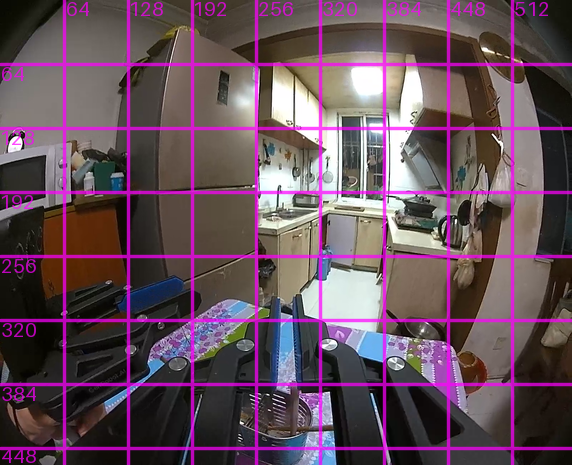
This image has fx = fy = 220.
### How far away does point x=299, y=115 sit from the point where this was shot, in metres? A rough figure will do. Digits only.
2.0

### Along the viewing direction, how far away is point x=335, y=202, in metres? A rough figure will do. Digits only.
3.2

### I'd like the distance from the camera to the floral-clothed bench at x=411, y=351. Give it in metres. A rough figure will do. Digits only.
0.5

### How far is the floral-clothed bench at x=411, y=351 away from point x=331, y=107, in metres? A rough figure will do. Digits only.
3.4

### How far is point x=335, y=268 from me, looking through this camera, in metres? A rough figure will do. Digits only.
3.0

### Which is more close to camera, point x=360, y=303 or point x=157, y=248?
point x=157, y=248

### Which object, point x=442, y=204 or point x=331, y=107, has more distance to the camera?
point x=331, y=107

